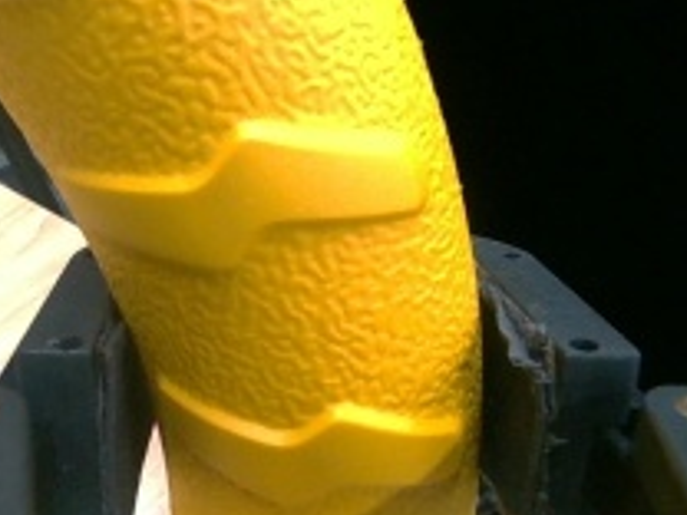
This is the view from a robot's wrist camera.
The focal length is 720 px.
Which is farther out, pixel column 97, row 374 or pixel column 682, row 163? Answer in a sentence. Pixel column 682, row 163 is farther.
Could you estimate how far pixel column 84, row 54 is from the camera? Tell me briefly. About 67 millimetres.
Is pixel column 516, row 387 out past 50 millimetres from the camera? yep
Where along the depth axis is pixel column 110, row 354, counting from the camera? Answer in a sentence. It's about 78 millimetres away.
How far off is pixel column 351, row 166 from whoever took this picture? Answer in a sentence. Pixel column 351, row 166 sits about 73 millimetres away.
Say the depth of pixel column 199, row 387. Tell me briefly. Maybe 80 millimetres.
